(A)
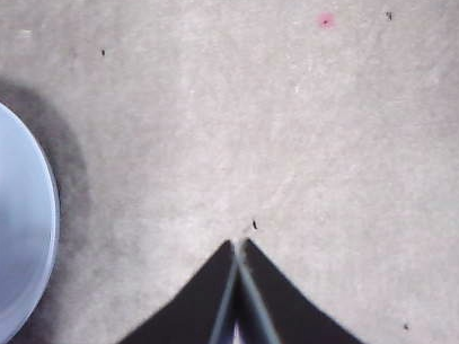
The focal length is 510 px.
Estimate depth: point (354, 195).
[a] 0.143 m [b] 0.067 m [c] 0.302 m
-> [c]
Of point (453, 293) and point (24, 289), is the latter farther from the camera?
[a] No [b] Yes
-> [b]
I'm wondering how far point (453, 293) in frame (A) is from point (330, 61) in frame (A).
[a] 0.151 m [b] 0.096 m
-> [a]
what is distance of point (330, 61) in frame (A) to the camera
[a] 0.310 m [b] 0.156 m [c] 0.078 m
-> [a]
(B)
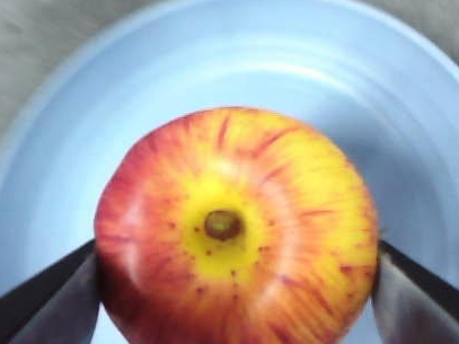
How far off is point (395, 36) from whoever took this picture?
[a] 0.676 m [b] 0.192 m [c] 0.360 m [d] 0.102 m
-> [b]
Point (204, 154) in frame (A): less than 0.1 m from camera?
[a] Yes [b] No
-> [b]
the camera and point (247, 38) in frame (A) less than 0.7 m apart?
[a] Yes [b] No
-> [a]
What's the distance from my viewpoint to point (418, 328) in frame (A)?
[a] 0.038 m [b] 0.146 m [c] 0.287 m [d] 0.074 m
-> [c]
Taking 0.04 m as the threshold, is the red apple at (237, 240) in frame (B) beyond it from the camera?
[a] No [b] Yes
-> [b]
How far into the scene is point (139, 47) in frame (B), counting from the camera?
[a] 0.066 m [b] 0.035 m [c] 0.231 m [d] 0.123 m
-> [c]
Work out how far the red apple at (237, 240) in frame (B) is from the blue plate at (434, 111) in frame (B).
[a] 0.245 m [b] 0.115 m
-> [b]
